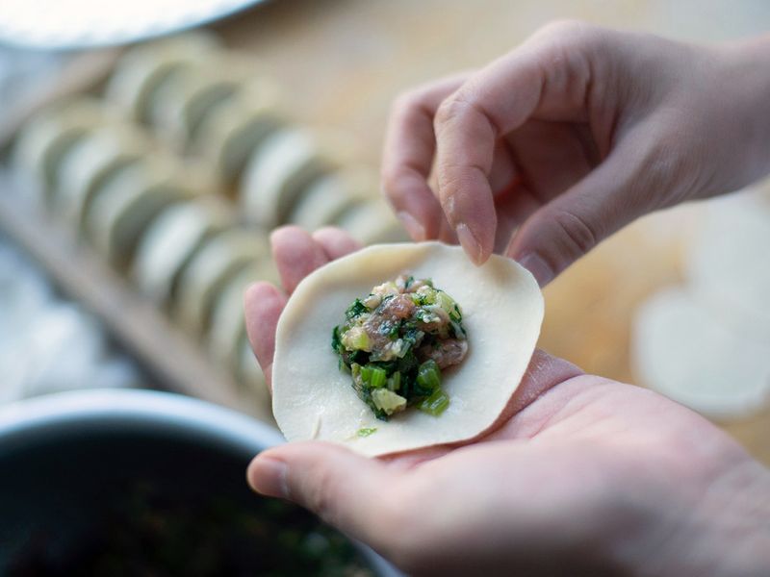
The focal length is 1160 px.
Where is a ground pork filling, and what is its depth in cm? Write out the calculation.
Location: (401, 346)
Endpoints: (367, 433), (417, 279)
Size in pixels = √((417 - 367)² + (433 - 279)²) = 162 px
True size ≈ 4.9 cm
Depth = focal length × true size / size in pixels = 1160 × 4.9 / 162 = 35.1 cm
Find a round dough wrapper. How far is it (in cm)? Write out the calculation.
Location: (465, 385)
Endpoints: (272, 385), (542, 310)
Size in pixels = √((542 - 272)² + (385 - 310)²) = 280 px
True size ≈ 8.8 cm
Depth = focal length × true size / size in pixels = 1160 × 8.8 / 280 = 36.5 cm
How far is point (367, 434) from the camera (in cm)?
34.8
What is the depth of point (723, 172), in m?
0.41
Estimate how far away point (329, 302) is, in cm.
38.1
